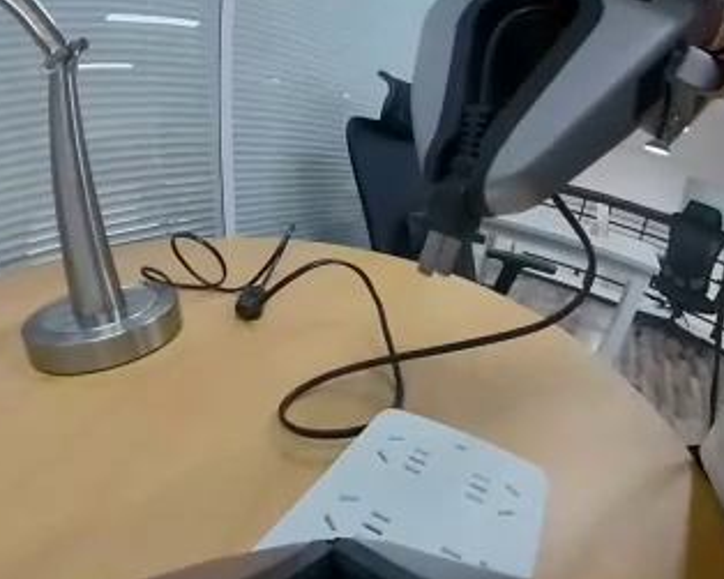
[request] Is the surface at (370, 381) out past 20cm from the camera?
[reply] yes
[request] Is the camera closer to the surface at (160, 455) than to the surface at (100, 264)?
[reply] yes
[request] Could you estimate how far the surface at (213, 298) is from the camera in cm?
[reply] 37.2cm
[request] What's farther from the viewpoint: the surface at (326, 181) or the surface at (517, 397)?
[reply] the surface at (326, 181)
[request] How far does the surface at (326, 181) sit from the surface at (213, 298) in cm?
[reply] 83.9cm
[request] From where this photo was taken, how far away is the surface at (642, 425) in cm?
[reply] 21.5cm
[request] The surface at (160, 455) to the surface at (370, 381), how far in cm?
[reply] 14.3cm
